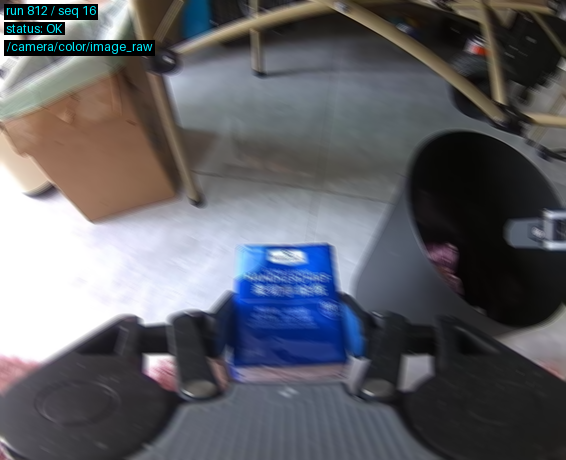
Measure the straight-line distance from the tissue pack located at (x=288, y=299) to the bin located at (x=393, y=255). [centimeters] 17.1 cm
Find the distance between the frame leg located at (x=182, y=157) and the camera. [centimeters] 43.9 cm
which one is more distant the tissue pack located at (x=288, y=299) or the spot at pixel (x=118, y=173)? the spot at pixel (x=118, y=173)
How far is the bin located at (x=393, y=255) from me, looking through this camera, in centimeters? 27.4 cm
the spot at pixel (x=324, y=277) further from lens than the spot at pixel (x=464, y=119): no
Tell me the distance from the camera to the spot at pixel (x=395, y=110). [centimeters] 68.9 cm
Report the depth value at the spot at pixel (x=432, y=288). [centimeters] 21.7 cm
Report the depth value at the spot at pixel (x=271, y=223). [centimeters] 54.1 cm
